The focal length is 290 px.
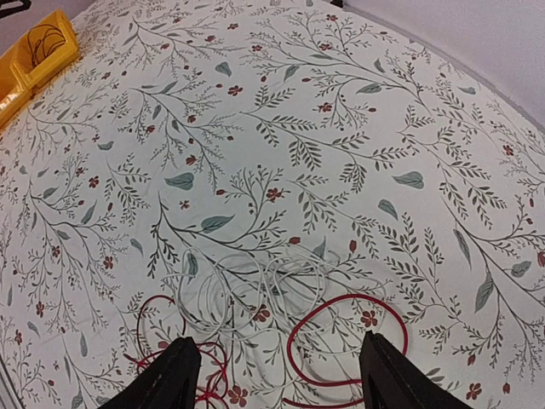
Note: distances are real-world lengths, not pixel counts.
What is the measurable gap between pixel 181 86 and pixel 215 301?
0.857ft

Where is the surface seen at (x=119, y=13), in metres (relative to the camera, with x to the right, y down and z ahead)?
(-0.325, -0.400, 0.464)

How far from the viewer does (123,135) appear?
1.051 ft

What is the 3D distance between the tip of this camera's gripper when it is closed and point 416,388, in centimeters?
5.1

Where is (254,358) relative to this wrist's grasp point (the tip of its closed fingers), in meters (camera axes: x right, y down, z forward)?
(-0.017, 0.075, 0.121)

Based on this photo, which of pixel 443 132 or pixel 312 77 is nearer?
pixel 443 132

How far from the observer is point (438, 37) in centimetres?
32.2

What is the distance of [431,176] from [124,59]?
46.2 cm

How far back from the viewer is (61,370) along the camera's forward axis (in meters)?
0.220

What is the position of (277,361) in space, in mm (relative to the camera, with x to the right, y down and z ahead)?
(3, 129, 212)

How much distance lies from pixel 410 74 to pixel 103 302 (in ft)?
1.403

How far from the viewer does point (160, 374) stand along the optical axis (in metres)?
0.068

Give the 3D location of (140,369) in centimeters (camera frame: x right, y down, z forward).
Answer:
(-12.2, 15.3, 21.8)

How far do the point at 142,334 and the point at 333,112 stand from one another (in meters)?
0.291

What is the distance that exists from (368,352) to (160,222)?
232 millimetres

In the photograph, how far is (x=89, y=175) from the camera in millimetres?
305

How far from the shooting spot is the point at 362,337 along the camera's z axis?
211 millimetres

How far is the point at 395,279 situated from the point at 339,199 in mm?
87

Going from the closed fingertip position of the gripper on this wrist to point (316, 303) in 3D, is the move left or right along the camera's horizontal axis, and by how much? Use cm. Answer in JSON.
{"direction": "right", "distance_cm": 3.4}

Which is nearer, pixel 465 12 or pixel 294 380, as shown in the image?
pixel 294 380

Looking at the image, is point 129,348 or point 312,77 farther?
point 312,77

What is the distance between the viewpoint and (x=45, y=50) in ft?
1.416

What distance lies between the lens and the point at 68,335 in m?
0.234

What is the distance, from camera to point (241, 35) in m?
0.363

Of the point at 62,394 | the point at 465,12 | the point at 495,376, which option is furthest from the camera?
the point at 465,12

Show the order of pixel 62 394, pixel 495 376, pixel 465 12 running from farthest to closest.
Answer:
pixel 465 12, pixel 62 394, pixel 495 376

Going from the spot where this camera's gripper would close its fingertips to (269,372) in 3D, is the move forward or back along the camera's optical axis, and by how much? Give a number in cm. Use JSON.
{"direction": "forward", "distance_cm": 11.5}
